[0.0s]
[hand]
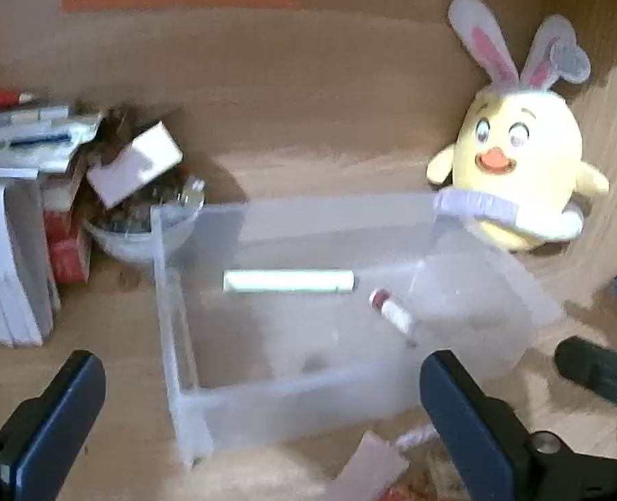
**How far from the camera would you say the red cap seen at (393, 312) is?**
About 32.5 centimetres.

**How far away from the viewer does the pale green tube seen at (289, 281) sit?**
About 33.9 centimetres.

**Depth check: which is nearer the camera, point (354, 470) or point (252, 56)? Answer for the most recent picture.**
Point (354, 470).

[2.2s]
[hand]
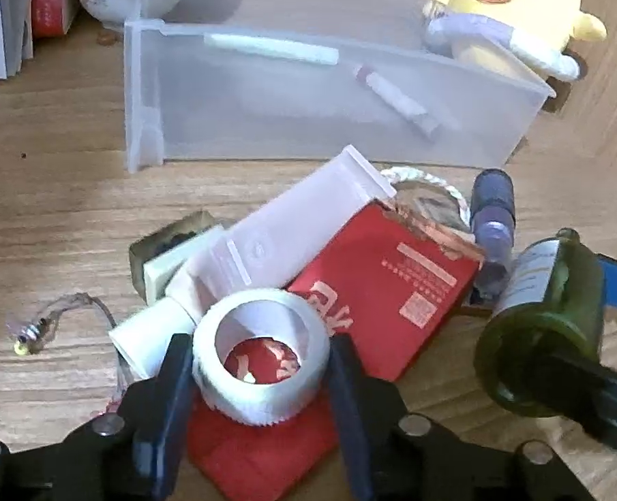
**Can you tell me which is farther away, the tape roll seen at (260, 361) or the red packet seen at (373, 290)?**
The red packet.

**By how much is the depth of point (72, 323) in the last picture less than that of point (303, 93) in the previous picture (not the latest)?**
25.8 centimetres.

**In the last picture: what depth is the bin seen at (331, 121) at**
About 21.0 centimetres.

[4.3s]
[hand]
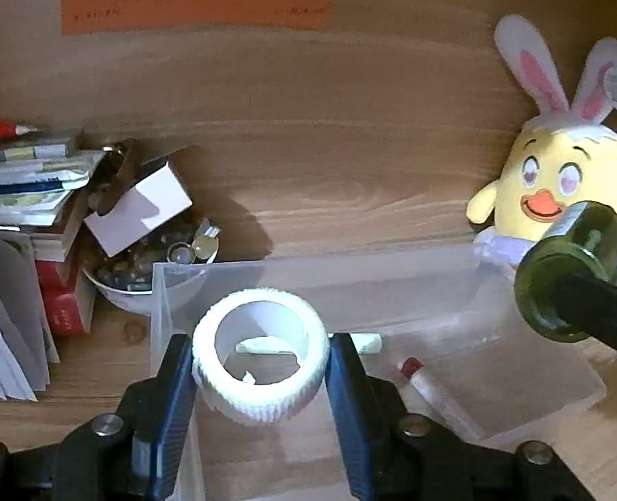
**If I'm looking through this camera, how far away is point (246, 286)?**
About 28.0 centimetres.

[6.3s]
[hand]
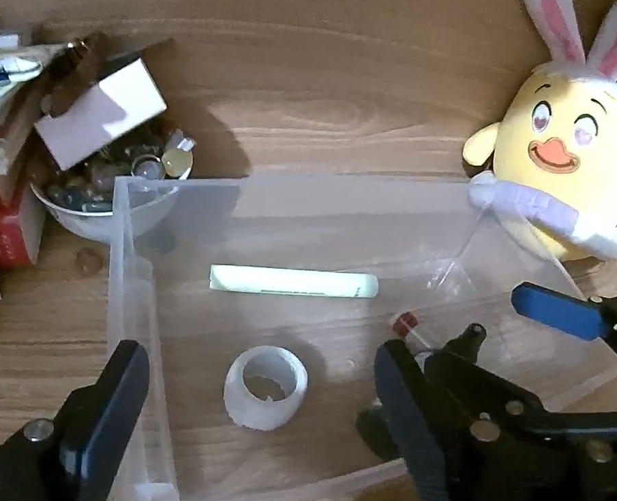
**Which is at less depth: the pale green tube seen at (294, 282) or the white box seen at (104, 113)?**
The white box.

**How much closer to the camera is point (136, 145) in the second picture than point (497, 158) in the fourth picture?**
18.9 centimetres.

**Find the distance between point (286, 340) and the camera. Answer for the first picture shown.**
About 30.8 centimetres.

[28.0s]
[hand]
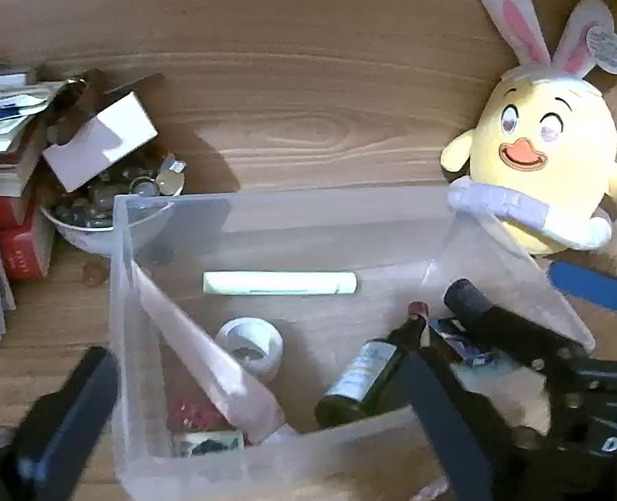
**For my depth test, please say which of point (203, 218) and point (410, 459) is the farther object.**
Point (203, 218).

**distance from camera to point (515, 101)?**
About 33.5 centimetres.

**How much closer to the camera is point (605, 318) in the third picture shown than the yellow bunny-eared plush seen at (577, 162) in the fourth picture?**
17.7 centimetres.

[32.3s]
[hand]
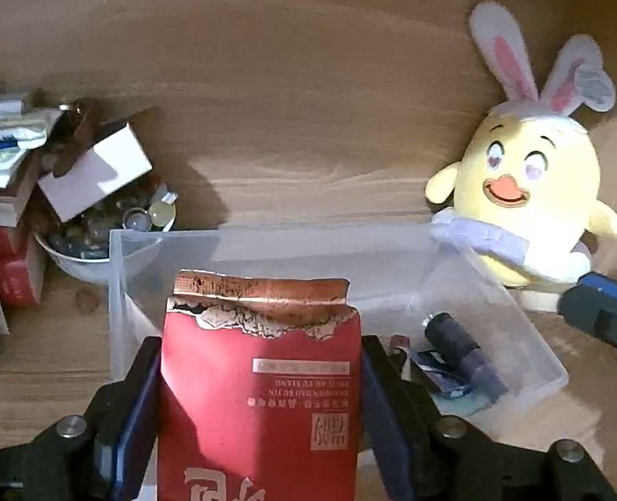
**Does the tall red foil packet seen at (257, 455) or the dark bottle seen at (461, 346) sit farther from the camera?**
The dark bottle.

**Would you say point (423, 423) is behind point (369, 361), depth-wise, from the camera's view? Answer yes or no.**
No.

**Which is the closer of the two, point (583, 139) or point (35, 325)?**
Point (35, 325).

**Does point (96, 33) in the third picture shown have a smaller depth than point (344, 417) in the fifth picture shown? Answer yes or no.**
No.

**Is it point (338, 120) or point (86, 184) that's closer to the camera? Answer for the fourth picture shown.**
Point (86, 184).

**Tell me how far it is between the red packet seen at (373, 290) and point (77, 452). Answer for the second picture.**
About 11.4 centimetres.

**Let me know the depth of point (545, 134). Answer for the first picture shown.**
About 35.8 centimetres.

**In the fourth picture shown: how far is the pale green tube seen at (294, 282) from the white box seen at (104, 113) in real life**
About 15.1 centimetres.

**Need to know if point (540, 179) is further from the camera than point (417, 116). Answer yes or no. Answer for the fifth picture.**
No.

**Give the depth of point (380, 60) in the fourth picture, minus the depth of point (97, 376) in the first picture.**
21.8 centimetres.

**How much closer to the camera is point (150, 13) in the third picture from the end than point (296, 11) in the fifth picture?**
6.0 centimetres.

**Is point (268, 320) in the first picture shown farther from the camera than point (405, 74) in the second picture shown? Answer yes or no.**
Yes.

